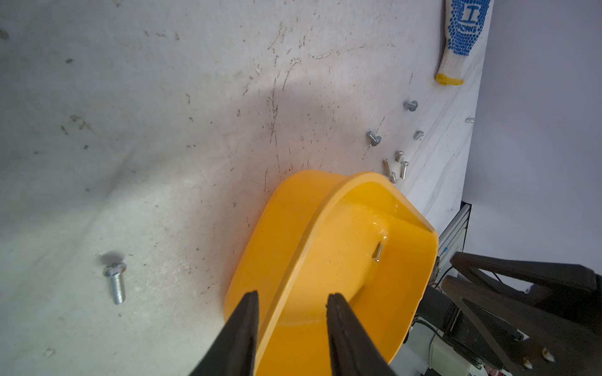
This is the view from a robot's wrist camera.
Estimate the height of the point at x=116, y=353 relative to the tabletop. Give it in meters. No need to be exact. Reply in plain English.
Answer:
Measured up from the tabletop, the point at x=116, y=353 is at 0.00 meters.
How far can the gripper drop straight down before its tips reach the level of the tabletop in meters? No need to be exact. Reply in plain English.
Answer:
To bring its tips level with the tabletop, the hand must descend 0.08 meters.
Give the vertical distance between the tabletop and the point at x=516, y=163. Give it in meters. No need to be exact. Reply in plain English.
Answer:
Relative to the tabletop, the height of the point at x=516, y=163 is 0.07 meters.
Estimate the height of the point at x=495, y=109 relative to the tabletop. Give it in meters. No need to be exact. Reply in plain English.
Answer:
Measured up from the tabletop, the point at x=495, y=109 is at 0.02 meters.
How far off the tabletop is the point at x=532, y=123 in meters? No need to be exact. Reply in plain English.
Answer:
The point at x=532, y=123 is 0.08 meters above the tabletop.
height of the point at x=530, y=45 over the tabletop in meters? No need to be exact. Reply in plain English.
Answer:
Relative to the tabletop, the height of the point at x=530, y=45 is 0.05 meters.
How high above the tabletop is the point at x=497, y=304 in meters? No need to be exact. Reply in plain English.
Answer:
Relative to the tabletop, the height of the point at x=497, y=304 is 0.13 meters.
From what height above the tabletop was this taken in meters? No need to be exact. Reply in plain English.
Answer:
The camera is 0.14 meters above the tabletop.
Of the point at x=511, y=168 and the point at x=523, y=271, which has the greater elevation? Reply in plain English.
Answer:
Of the point at x=511, y=168 and the point at x=523, y=271, the point at x=523, y=271 is higher.
